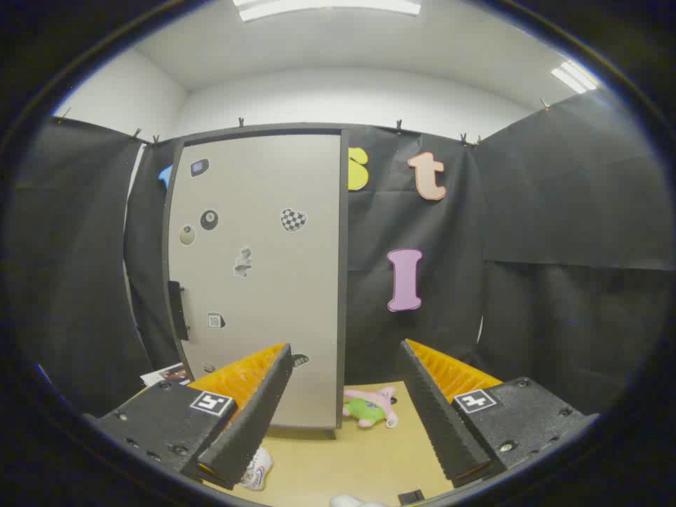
The cabinet seen at x=257, y=282 lies at a distance from the plush toy seen at x=372, y=408 of about 565 millimeters.
From where the picture was taken, the cabinet seen at x=257, y=282 is about 407 millimeters away.
The estimated depth of the plush toy seen at x=372, y=408 from the camera is 553 millimeters.
